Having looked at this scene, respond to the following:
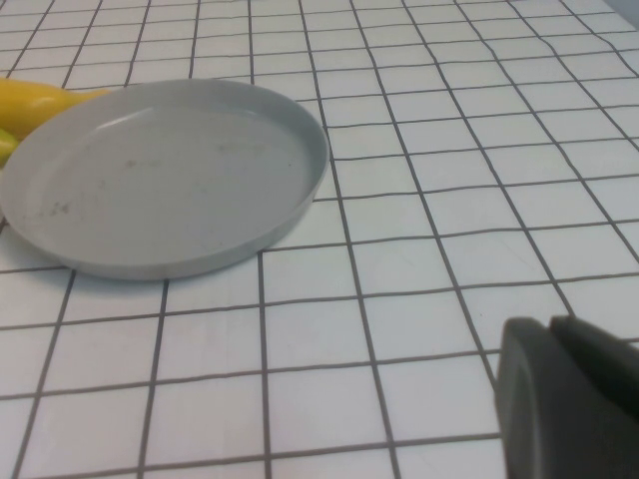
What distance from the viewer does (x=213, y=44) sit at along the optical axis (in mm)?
524

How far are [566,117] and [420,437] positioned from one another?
0.922 ft

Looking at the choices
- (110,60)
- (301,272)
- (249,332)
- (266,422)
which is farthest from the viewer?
(110,60)

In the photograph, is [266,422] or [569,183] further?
[569,183]

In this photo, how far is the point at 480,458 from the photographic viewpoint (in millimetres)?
238

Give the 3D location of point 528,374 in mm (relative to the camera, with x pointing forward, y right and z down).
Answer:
(99, 34, 20)

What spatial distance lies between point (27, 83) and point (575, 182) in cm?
36.1

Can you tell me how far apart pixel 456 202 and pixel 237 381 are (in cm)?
17.3

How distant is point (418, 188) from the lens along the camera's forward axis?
0.369 metres

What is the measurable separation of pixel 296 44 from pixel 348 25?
6.0cm

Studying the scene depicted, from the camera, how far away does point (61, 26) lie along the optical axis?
1.840 ft

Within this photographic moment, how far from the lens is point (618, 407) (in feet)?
0.276

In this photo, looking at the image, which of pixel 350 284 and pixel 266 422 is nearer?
pixel 266 422

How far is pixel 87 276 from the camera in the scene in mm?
316

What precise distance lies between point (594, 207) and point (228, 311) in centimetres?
21.8

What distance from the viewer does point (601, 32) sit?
0.527 metres

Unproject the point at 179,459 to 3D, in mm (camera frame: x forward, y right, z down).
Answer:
(239, -54, 81)

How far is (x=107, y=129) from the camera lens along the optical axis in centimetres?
41.3

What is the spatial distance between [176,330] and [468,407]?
137 mm

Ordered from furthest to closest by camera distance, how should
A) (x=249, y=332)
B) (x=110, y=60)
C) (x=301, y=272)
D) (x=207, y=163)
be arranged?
1. (x=110, y=60)
2. (x=207, y=163)
3. (x=301, y=272)
4. (x=249, y=332)

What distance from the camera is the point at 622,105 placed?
437 mm

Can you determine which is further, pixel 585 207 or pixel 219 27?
pixel 219 27

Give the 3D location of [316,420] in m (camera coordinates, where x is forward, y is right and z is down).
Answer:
(0.251, -0.001, 0.070)
